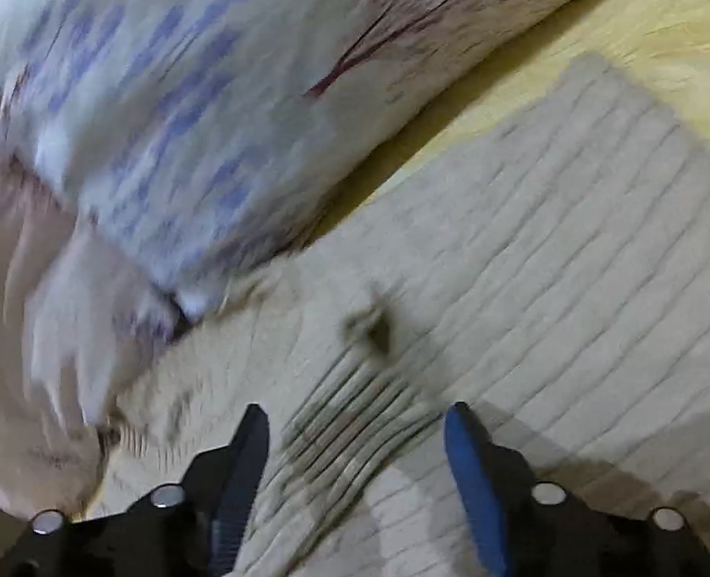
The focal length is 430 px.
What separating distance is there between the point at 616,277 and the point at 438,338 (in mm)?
59

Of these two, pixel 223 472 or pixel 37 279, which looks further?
pixel 37 279

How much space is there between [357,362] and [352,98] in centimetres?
10.4

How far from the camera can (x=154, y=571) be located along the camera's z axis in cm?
5.4

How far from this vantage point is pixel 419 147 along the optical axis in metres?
0.19

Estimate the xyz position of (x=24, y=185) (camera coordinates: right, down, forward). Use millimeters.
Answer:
(-199, -66, 194)

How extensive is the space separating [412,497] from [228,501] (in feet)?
0.23

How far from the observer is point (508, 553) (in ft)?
0.20

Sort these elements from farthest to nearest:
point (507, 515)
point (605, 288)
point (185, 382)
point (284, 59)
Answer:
point (185, 382) → point (284, 59) → point (605, 288) → point (507, 515)

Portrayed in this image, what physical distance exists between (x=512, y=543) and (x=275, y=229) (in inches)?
6.55

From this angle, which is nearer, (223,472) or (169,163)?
(223,472)

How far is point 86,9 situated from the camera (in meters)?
0.12

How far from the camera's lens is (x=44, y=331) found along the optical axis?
0.23m

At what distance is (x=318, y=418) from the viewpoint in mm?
158

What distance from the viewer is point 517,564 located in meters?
0.06

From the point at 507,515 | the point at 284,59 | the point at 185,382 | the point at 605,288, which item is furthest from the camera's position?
the point at 185,382

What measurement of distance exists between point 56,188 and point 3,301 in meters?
0.11

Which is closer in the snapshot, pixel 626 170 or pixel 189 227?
pixel 626 170

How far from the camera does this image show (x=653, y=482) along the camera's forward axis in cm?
7.3

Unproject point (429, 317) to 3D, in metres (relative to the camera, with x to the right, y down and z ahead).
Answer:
(0.024, 0.009, 0.138)

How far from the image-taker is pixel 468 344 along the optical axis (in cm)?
12.5

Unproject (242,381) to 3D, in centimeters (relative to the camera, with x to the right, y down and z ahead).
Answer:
(-5.6, 4.6, 20.1)

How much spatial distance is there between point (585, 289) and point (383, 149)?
0.13 metres
